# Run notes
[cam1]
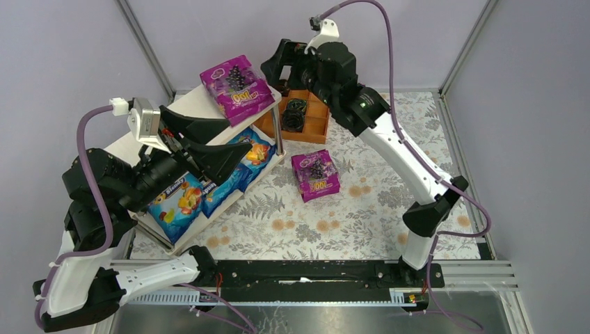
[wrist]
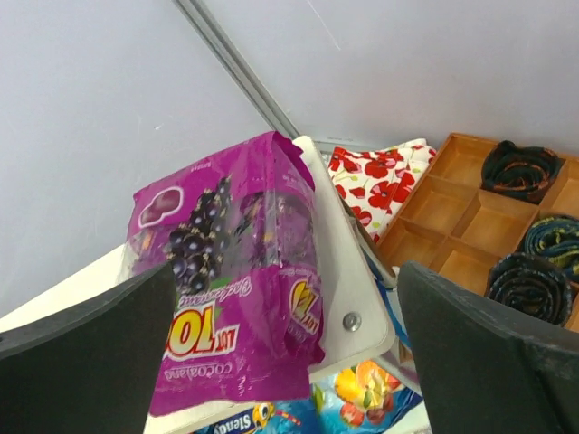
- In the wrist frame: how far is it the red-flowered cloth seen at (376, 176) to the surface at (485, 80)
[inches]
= 9
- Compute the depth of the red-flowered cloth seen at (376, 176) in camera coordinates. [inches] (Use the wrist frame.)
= 27
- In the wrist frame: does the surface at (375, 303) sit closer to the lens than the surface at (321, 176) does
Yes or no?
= yes
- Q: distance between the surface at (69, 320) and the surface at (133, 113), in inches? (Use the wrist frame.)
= 24
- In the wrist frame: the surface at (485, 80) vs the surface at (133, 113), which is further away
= surface at (133, 113)
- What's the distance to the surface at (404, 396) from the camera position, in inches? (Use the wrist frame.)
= 17
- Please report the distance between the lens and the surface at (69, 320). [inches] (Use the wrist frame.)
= 3
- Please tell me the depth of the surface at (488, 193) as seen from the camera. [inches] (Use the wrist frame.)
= 22
